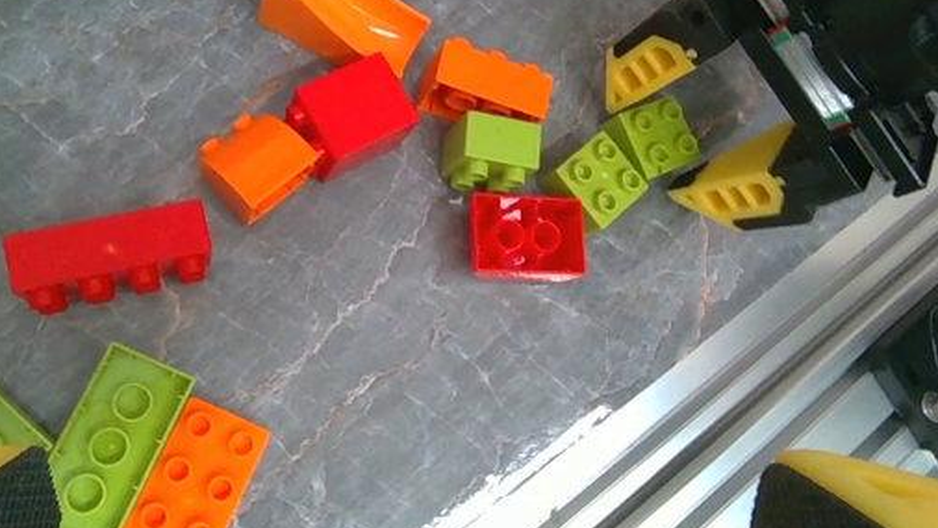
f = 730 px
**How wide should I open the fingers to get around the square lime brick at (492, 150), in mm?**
38 millimetres.

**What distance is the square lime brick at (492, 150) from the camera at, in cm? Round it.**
28 centimetres.

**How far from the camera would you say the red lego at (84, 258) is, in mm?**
235 millimetres.

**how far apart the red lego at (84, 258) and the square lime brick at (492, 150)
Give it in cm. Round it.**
15 centimetres.

